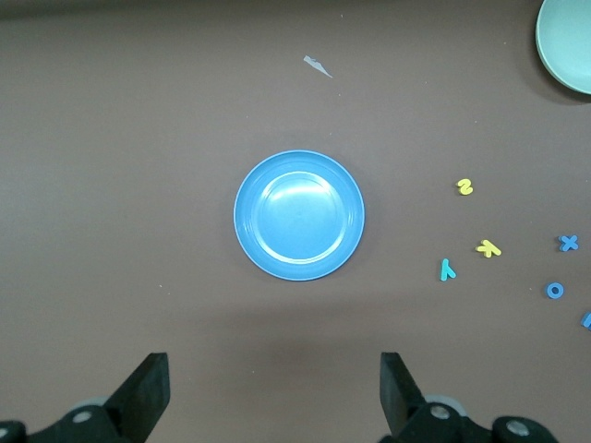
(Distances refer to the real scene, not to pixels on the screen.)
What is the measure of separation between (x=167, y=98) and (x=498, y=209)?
21.74 inches

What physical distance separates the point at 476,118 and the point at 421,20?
0.177 m

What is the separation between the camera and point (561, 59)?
0.537 metres

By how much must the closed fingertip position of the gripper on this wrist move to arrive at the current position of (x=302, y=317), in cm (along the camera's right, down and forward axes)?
(1.7, 8.4, 40.2)

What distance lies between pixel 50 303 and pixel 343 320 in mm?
477

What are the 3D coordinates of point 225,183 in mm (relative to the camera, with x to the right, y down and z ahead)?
(-115, -67, 570)

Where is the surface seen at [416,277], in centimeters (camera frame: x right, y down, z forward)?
(18.6, 8.1, 56.0)

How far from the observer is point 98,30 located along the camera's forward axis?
0.574 meters

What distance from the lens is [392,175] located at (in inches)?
22.08

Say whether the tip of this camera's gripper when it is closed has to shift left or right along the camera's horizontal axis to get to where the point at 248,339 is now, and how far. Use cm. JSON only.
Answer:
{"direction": "left", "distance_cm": 6.9}

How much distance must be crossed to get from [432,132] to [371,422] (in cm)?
46.7

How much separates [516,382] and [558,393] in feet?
0.212

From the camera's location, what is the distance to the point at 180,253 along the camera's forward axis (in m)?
0.573

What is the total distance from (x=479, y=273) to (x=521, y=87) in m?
0.298

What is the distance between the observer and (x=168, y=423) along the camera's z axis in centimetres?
57.5

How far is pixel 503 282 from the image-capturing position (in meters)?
0.555

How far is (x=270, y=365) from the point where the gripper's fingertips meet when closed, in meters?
0.436

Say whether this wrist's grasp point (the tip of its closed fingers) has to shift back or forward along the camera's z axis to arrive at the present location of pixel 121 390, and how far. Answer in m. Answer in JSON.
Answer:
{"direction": "back", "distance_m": 0.046}

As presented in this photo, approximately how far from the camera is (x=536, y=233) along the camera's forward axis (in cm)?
55.3

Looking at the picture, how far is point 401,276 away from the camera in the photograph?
0.561m

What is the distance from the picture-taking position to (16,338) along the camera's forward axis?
0.583 meters

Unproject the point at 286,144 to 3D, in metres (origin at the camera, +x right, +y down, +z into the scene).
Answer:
(-0.018, -0.128, 0.566)
